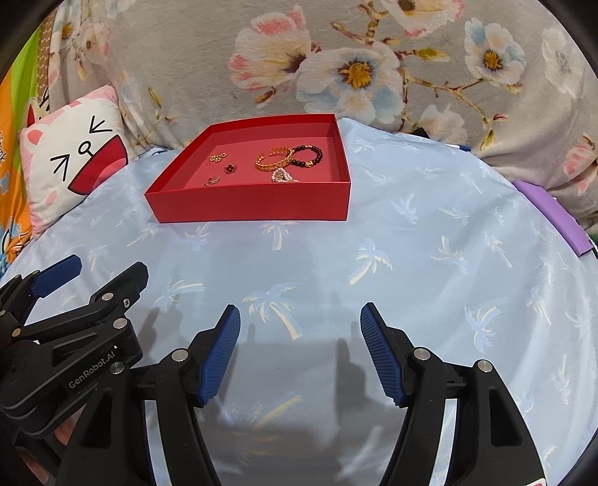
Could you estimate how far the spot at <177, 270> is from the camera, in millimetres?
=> Looks like 199 mm.
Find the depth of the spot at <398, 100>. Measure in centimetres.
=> 37.4 cm, roughly.
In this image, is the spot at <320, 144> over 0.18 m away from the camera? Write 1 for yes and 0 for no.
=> 1
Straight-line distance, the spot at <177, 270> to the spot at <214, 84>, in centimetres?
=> That's roughly 43.5 cm.
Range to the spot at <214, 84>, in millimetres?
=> Depth: 387 mm.
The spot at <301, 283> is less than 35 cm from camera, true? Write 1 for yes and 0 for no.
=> 1
